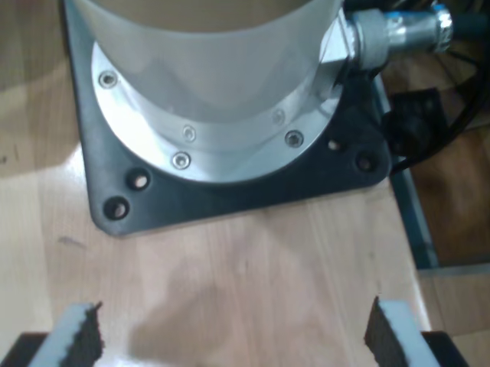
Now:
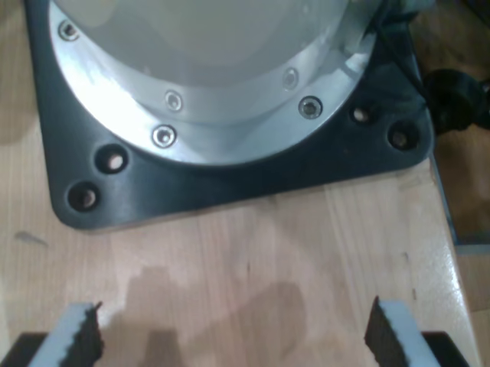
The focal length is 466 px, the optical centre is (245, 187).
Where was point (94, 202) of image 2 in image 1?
[124, 213]
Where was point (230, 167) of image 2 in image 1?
[232, 185]
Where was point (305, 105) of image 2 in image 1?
[289, 137]
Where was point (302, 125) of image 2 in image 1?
[287, 152]
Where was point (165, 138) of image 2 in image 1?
[182, 162]
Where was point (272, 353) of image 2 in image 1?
[266, 333]
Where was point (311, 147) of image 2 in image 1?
[296, 169]
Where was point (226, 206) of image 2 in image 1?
[228, 216]
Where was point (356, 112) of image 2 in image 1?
[330, 143]
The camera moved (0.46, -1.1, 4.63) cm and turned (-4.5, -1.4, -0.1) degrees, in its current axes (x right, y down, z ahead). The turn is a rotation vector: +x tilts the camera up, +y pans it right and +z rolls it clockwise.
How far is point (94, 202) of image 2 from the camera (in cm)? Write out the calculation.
Match in image 1: (124, 213)
Lens distortion: small
Corrected for the turn = (124, 213) rotated by (4.5, 1.4, 0.1) degrees = (136, 176)
Disparity in x = 136 - 94 = 42 px
Pixels from centre = 136 - 245 = -109 px
Depth = (focal length × move right - pixels from centre × move ahead) / disparity = (466 × 0.46 - (-109) × 4.63) / 42 = (214.36 - (-504.67)) / 42 = 719.03 / 42 = 17.1 cm
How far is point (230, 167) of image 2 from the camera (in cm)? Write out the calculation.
Match in image 1: (232, 185)
Lens distortion: small
Corrected for the turn = (232, 185) rotated by (4.5, 1.4, 0.1) degrees = (243, 148)
Disparity in y = 148 - 167 = -19 px
Pixels from centre = 148 - 187 = -39 px
Depth = (focal length × move down - pixels from centre × move ahead) / disparity = (466 × (-1.1) - (-39) × 4.63) / (-19) = (-512.6 - (-180.57)) / (-19) = -332.03 / (-19) = 17.5 cm
